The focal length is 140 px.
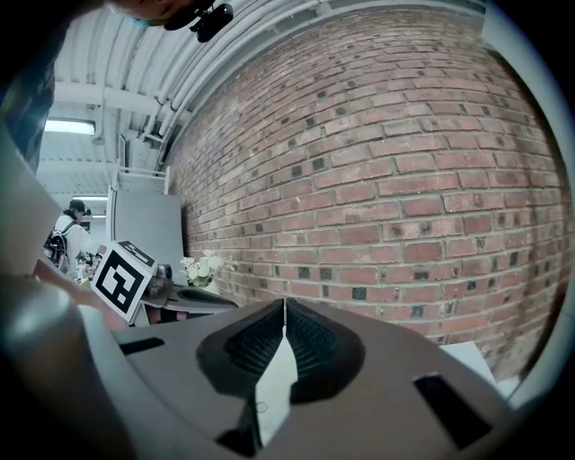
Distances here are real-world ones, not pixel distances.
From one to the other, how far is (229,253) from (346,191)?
602mm

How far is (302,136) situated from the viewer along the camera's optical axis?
0.42m

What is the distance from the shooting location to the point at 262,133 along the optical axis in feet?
1.70

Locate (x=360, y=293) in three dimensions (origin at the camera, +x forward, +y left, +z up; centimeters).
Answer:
(35.0, -21.7, -18.0)

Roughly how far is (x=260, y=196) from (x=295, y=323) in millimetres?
506

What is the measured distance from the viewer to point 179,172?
1150mm

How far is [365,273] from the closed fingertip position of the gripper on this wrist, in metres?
0.34

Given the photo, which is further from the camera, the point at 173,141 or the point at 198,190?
the point at 173,141

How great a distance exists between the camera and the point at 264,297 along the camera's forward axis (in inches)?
21.62

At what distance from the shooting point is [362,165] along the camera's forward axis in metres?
0.33

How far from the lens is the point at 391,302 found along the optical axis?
301mm

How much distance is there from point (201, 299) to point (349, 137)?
0.53 m

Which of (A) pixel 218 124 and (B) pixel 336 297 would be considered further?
(A) pixel 218 124

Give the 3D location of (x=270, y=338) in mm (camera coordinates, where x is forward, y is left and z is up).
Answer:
(81, 11, -75)

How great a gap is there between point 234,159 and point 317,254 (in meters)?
0.61

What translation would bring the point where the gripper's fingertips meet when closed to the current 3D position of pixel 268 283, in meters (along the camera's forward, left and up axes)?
(0.428, 0.069, -0.159)

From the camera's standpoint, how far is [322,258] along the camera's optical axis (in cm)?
41.3

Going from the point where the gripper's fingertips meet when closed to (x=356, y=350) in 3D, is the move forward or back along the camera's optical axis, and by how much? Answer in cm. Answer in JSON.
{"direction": "back", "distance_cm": 6.4}

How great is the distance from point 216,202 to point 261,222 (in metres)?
0.37

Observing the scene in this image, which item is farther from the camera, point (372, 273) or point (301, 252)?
point (301, 252)

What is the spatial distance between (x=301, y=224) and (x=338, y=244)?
0.14 metres

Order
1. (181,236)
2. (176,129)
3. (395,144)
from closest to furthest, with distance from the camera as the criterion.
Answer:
(395,144) < (181,236) < (176,129)

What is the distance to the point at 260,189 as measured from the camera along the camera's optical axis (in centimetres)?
53.4

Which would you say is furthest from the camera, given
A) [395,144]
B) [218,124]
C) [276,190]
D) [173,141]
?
[173,141]

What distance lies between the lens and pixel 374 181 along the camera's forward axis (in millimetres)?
322

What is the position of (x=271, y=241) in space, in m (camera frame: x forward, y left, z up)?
(0.517, 0.058, -0.036)

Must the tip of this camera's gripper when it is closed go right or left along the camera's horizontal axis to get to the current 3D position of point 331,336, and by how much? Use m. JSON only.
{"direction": "right", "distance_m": 0.028}
